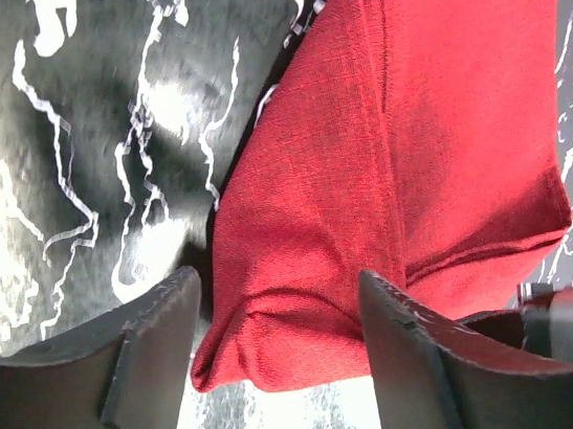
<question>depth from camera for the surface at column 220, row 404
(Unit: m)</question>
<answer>~0.223 meters</answer>
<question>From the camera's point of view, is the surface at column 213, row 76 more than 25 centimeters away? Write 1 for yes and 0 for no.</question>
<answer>0</answer>
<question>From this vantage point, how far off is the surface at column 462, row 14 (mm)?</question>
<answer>~212 millimeters</answer>
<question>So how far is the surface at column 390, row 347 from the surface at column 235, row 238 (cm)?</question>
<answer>~9.2 centimeters</answer>
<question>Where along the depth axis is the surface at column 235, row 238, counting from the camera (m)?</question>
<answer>~0.183 meters</answer>
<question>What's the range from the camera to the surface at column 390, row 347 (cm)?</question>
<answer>~11.1 centimeters</answer>
